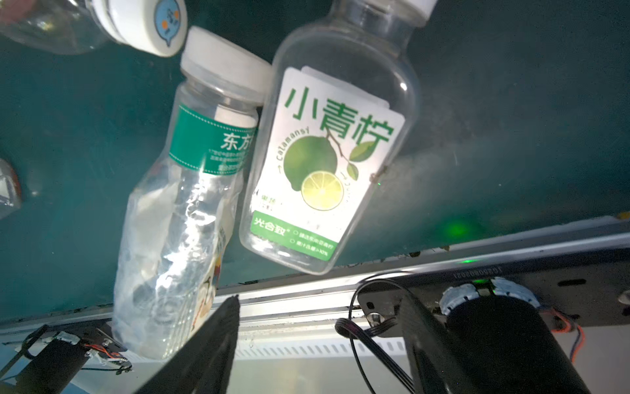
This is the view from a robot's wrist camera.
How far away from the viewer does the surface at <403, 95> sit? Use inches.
Looks like 3.7 inches.

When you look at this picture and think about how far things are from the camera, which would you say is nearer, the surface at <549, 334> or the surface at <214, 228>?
That would be the surface at <214, 228>.

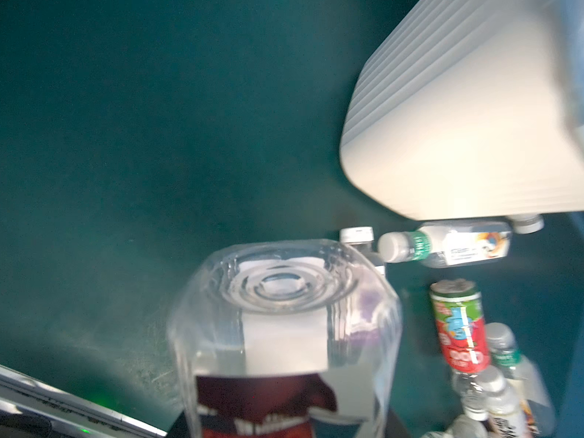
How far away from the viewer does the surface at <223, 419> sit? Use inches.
Looks like 2.7 inches.

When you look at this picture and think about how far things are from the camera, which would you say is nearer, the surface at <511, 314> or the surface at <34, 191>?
That would be the surface at <34, 191>.

